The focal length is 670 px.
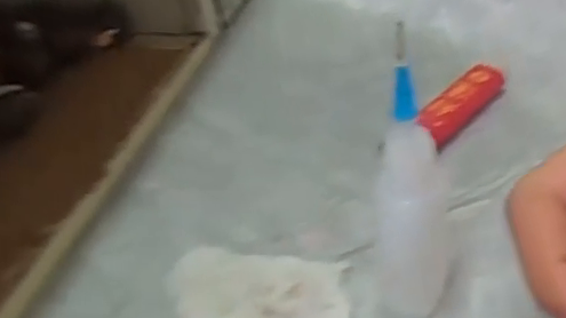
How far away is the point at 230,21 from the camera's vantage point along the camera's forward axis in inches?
16.33

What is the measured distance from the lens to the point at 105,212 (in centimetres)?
28.7

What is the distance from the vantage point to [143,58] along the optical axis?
0.382 metres

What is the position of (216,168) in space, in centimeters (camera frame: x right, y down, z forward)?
(-3.0, 0.4, 30.3)

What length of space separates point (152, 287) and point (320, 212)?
0.238 feet

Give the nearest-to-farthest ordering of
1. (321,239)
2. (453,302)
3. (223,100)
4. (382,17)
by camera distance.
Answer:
1. (453,302)
2. (321,239)
3. (223,100)
4. (382,17)

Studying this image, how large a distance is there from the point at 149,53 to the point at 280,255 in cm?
17.5

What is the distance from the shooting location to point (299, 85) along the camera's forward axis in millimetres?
350

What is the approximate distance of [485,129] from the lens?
1.002 ft

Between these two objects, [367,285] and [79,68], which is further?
[79,68]

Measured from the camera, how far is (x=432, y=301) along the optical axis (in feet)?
0.757

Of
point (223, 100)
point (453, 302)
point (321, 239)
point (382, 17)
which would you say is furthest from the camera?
point (382, 17)

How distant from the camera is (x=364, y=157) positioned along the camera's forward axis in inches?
11.77

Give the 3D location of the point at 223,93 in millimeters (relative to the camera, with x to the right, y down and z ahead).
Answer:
(-32, -35, 361)

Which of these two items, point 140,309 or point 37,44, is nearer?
point 140,309

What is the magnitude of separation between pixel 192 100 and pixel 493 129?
155 mm

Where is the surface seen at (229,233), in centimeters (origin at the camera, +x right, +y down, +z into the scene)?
(-2.2, 3.0, 27.1)

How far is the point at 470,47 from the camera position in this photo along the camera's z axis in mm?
355

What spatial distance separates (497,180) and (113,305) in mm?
161

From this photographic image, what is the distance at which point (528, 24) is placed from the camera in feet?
1.241

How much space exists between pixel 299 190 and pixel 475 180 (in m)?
0.074

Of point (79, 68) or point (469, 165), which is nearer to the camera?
point (469, 165)

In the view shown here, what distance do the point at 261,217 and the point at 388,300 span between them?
0.067 meters
